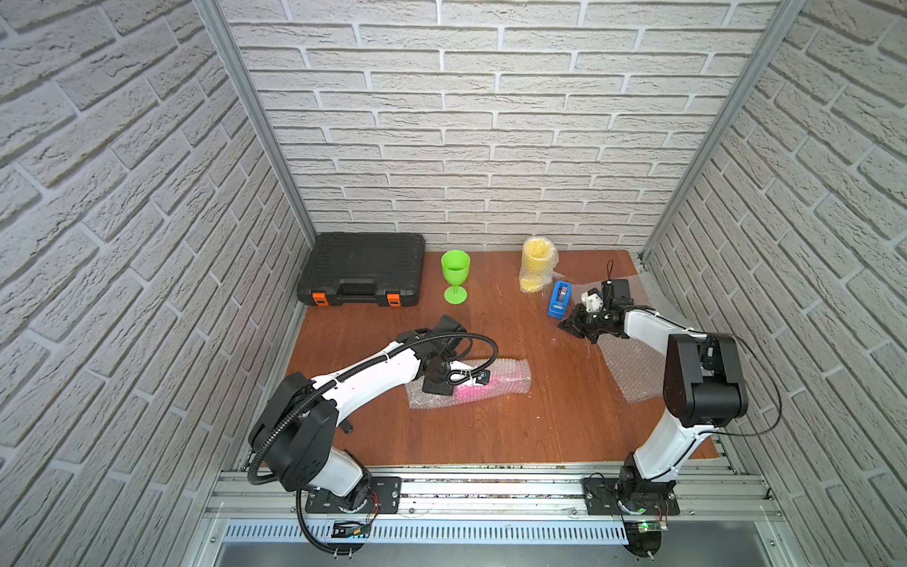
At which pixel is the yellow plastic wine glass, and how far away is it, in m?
(537, 252), 1.053 m
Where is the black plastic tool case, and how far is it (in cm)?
(347, 267), 110.5 cm
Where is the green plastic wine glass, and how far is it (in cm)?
(455, 264), 103.3 cm
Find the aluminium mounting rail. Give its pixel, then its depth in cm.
(452, 503), 74.9 cm
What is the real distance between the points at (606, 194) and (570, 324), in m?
0.476
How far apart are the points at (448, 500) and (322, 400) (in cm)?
46.4
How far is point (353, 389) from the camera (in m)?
0.488
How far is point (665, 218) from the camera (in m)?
1.114
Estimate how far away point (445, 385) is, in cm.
76.4
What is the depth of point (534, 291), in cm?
111.6
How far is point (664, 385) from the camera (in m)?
0.552
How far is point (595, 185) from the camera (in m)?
1.063
